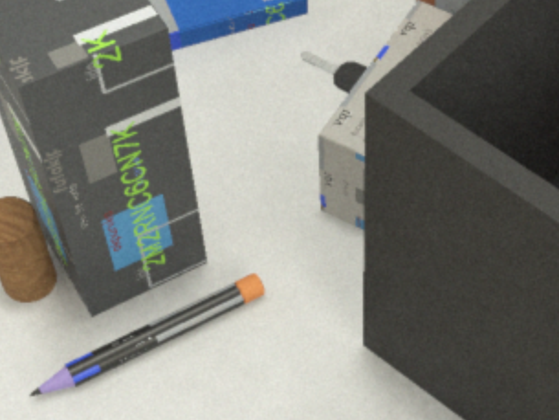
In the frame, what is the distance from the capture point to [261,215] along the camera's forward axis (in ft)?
2.69

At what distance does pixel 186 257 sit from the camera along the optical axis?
30.94 inches

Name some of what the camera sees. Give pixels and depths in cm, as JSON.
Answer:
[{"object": "marker", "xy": [154, 334], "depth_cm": 76.0}, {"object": "key", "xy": [338, 72], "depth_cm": 88.0}, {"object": "box", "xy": [90, 116], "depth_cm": 65.9}]

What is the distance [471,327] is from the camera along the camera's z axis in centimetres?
65.5

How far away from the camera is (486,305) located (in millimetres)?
630

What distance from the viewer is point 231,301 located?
77.2 cm

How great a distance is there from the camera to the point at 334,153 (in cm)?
76.5
